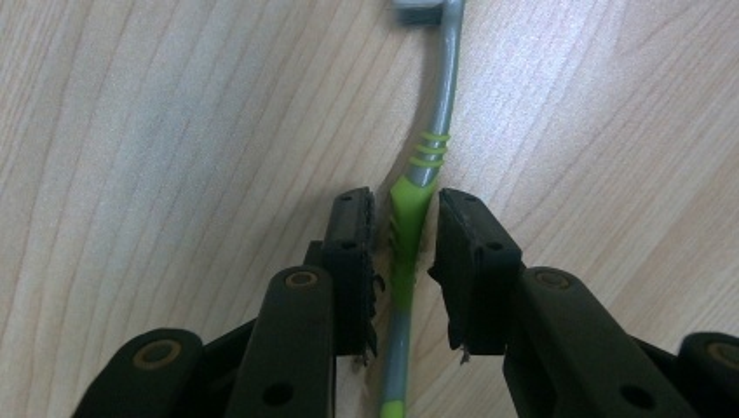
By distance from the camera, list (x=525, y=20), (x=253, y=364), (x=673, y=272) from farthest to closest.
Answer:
(x=673, y=272) → (x=525, y=20) → (x=253, y=364)

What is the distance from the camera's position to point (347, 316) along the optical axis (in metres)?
0.076

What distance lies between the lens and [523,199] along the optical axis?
11.3 centimetres

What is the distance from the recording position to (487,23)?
100 mm

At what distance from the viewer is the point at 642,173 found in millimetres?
112

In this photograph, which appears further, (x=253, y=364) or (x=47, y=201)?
(x=47, y=201)

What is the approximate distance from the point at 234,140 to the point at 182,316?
58 millimetres

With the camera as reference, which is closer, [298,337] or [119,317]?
[298,337]

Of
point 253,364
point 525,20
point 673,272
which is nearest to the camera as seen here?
point 253,364

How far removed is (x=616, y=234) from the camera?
117 mm

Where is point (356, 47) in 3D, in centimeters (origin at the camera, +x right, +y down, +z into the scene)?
(-0.3, -4.3, 10.0)

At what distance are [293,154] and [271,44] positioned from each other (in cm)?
2.9

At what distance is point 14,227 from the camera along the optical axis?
0.358ft

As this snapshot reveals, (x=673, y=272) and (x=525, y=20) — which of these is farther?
(x=673, y=272)

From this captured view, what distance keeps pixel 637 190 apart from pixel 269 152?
0.360ft

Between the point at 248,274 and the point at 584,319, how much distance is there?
90 millimetres

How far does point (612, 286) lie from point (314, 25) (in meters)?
0.120

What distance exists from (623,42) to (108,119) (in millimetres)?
142

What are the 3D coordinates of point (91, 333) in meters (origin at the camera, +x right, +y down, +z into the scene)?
(-0.088, 0.039, 0.119)

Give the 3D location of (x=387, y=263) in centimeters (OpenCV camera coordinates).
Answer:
(0.5, 1.6, 11.0)

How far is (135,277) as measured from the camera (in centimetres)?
11.5

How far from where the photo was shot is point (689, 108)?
108mm

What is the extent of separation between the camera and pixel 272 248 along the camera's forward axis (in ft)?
0.373
